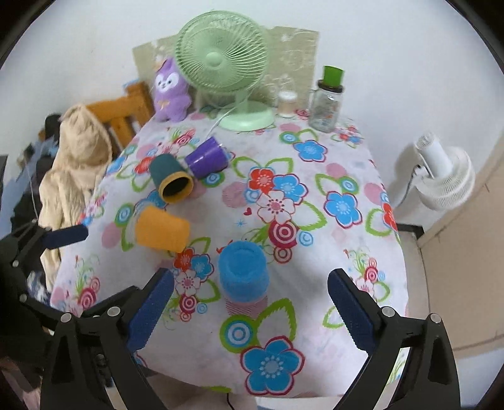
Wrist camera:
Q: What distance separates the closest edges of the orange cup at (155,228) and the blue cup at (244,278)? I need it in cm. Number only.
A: 8.3
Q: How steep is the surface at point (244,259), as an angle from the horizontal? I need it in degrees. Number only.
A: 2
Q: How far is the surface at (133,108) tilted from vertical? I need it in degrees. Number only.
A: 0
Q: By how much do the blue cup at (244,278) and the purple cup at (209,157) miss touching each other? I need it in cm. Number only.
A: 18.7
